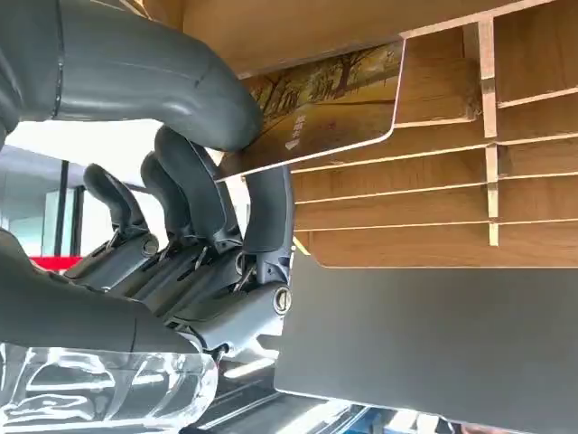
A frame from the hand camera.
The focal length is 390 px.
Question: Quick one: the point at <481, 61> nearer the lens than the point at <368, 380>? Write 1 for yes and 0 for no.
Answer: 1

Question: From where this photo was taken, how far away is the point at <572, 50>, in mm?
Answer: Around 118 mm.

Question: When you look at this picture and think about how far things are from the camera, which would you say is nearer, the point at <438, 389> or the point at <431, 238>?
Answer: The point at <431, 238>.

